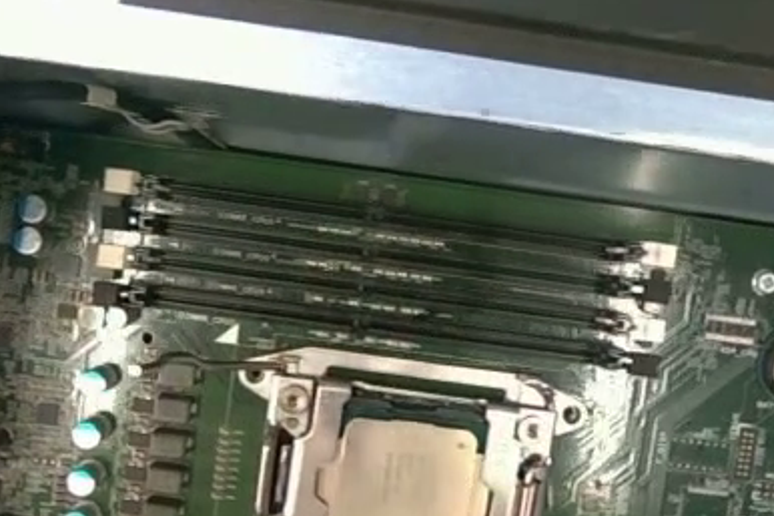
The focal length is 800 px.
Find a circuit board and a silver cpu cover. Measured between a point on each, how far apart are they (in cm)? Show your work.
Circuit board: pixel (710, 468), depth ≈ 23.8 cm
Silver cpu cover: pixel (436, 476), depth ≈ 22.7 cm
Gap in the image plane ≈ 8.4 cm
Depth gap = 23.8 - 22.7 = 1.1 cm
Distance = sqrt(gap in the image plane^2 + depth gap^2) = sqrt(8.4^2 + 1.1^2) = 8.5 cm
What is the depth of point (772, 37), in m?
0.081
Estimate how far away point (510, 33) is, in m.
0.081
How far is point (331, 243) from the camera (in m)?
0.230
